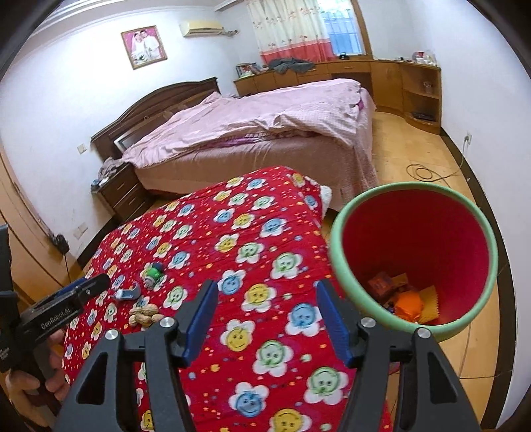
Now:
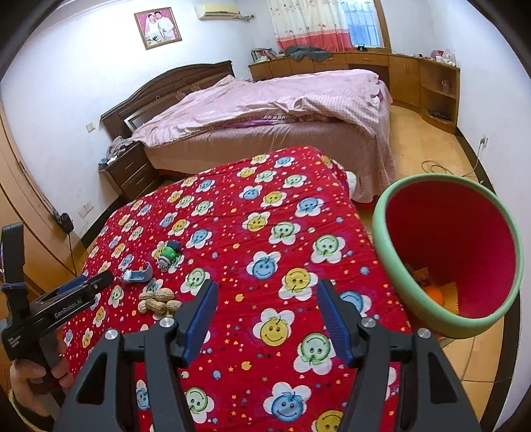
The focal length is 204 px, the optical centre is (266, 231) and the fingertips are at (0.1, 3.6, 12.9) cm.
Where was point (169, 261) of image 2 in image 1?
[154, 280]
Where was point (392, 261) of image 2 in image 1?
[343, 275]
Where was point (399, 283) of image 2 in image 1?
[352, 296]
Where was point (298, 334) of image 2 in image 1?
[257, 341]
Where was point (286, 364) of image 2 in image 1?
[248, 366]
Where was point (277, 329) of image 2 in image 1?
[240, 337]
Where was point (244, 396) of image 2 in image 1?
[213, 394]
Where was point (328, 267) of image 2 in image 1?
[285, 282]
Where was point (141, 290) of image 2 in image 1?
[131, 307]
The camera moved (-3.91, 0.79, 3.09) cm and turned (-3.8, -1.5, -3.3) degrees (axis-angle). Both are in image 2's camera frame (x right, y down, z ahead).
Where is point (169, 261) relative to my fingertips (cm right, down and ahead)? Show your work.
Match in image 1: (154, 280)
Lens distortion: too large to triangulate
Estimated depth ≈ 26.4 cm
Right of the camera ≈ -13.6 cm
Down from the camera ≈ 4.3 cm
From the fingertips = (right, down, depth) - fingertips = (-13.6, 4.3, 26.4) - (0.1, 3.6, 12.9) = (-13.7, 0.7, 13.5) cm
Between the fingers? no
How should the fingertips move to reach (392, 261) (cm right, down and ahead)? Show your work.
Match in image 1: (343, 275)
Lens distortion: too large to triangulate
Estimated depth ≈ 17.2 cm
Right of the camera ≈ 12.4 cm
Down from the camera ≈ 2.9 cm
From the fingertips = (right, down, depth) - fingertips = (12.4, 2.9, 17.2) - (0.1, 3.6, 12.9) = (12.3, -0.7, 4.3) cm
Between the fingers? no
